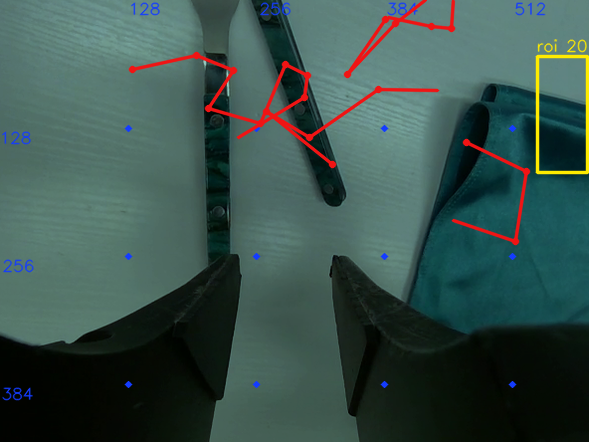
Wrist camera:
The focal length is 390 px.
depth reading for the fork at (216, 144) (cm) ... 19.2
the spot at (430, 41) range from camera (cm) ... 21.1
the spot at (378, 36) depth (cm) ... 20.3
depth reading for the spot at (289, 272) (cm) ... 23.6
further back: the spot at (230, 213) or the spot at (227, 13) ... spot at (230, 213)
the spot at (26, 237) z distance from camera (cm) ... 19.3
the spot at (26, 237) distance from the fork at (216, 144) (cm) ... 10.5
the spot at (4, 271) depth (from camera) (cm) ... 19.6
